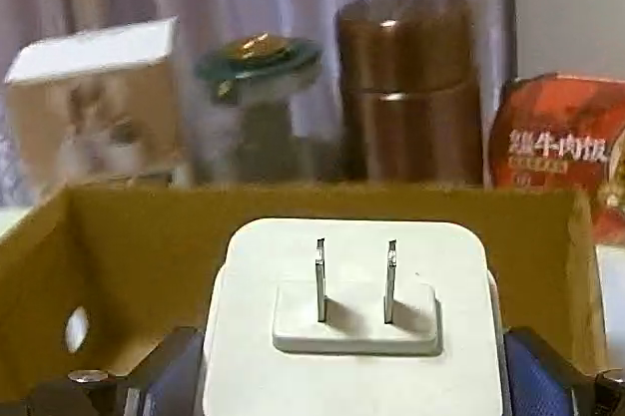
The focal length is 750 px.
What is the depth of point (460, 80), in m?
0.553
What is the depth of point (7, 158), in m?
1.605
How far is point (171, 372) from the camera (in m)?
0.111
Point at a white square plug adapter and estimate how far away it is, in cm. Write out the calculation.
Position in the image: (352, 370)
Edges: (203, 368), (506, 375)
Span in pixels = sqrt((506 - 203)**2 + (375 - 368)**2) = 303 px
Actual span ~ 5.0 cm
Distance from the camera = focal length * actual span / span in pixels = 750 * 5.0 / 303 = 12.4 cm
